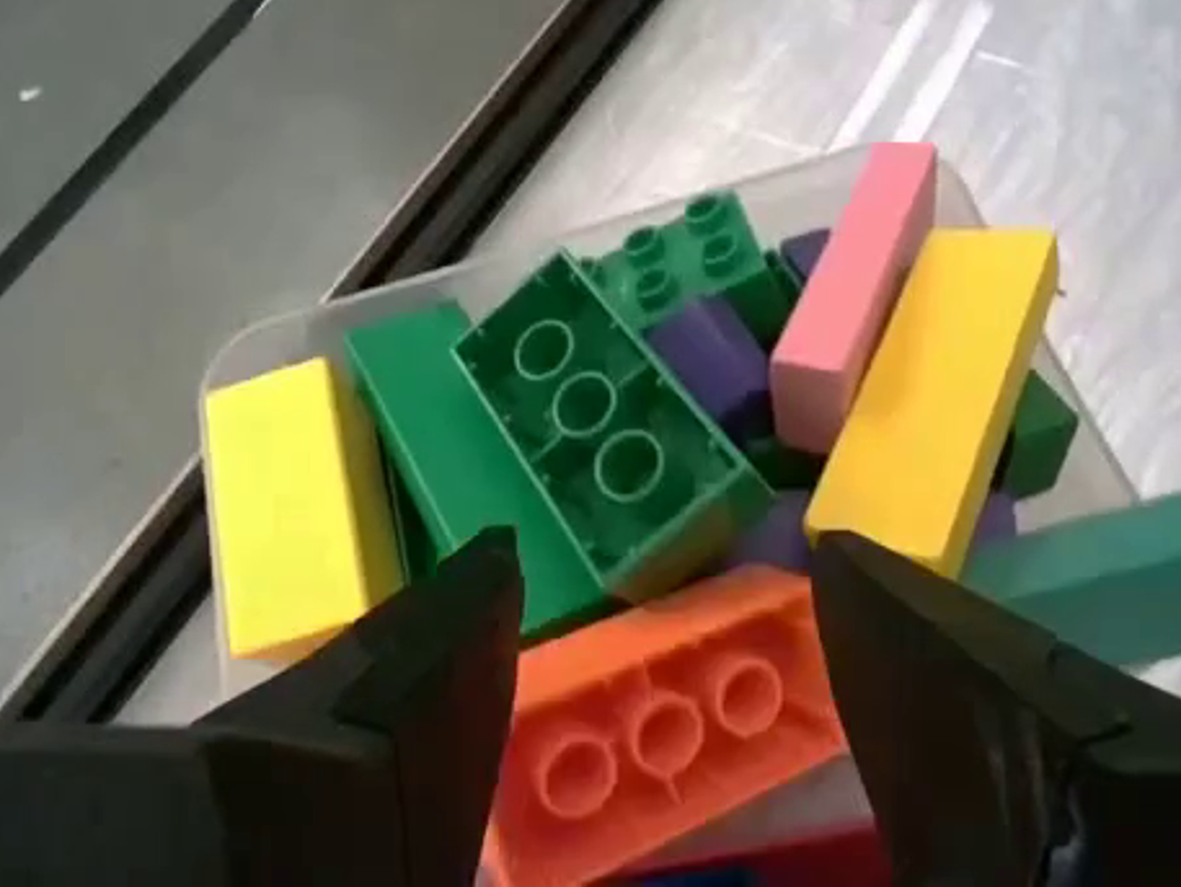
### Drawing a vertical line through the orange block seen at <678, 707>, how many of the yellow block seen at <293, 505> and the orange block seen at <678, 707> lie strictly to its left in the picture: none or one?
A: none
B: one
B

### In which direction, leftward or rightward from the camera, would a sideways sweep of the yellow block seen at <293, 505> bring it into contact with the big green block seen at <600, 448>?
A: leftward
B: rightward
B

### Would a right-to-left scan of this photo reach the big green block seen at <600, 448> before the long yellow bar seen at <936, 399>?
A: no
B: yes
A

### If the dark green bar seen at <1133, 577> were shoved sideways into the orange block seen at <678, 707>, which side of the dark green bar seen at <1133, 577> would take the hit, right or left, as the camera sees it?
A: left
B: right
A

